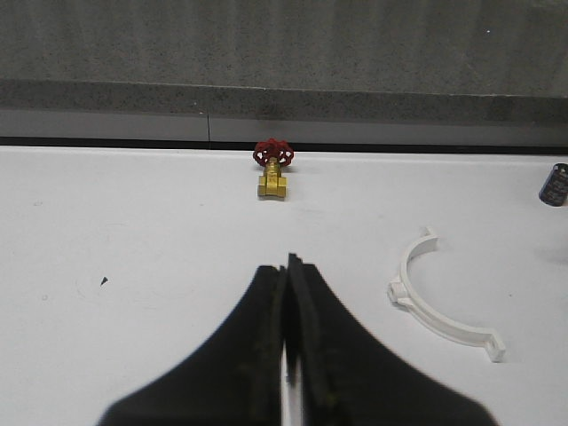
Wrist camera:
Input: How far from the camera would you say the spot at pixel (319,185) is? Roughly is fine. Say it as you would aloud.
Output: Five hundred sixty-one millimetres
Input: Let me know how far beyond the spot at pixel (130,186) the spot at pixel (241,43) sits along the viewing direction. Roughly is fine. Say it as you would aloud.
Output: Eighty-eight millimetres
Input: Compare the spot at pixel (335,403) with the spot at pixel (17,17): which one is closer to the camera?
Output: The spot at pixel (335,403)
Input: the depth at the spot at pixel (418,131)? Roughly is fine. Say it as you would aloud.
Output: Six hundred fourteen millimetres
Input: The spot at pixel (451,169) is how far from the camera? Roughly is fine. Say it as you would aloud.
Output: Five hundred ninety-nine millimetres
